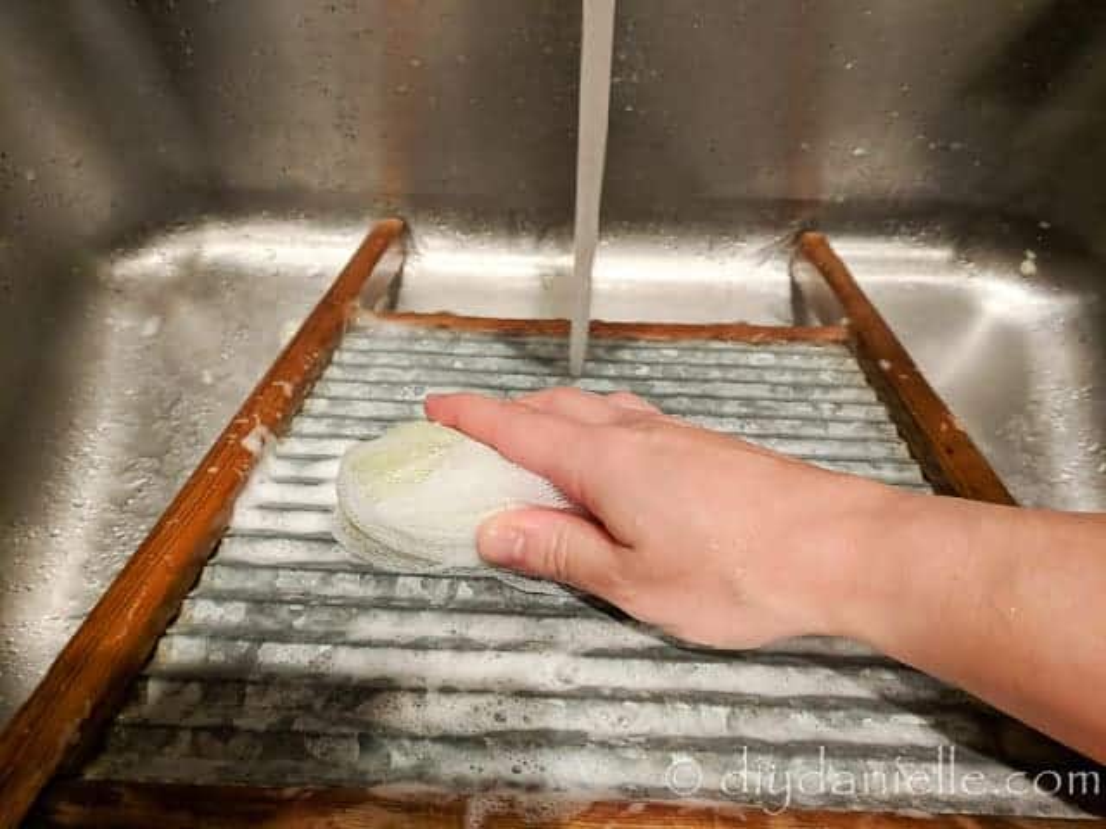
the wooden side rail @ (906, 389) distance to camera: 0.497m
